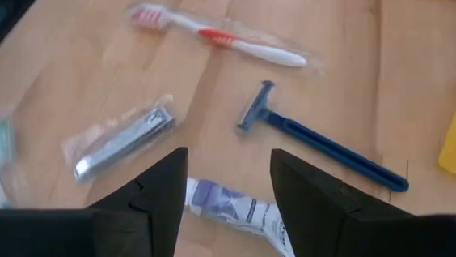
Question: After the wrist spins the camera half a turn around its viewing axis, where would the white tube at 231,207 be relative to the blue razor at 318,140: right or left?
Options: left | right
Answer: right

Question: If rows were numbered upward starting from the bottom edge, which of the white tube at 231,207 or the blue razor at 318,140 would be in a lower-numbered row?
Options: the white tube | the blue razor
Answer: the white tube

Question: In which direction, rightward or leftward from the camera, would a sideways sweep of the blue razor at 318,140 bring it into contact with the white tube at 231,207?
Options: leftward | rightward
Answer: leftward

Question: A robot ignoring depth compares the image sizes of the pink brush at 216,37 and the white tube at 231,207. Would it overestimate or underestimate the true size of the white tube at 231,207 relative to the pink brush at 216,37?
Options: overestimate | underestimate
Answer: overestimate

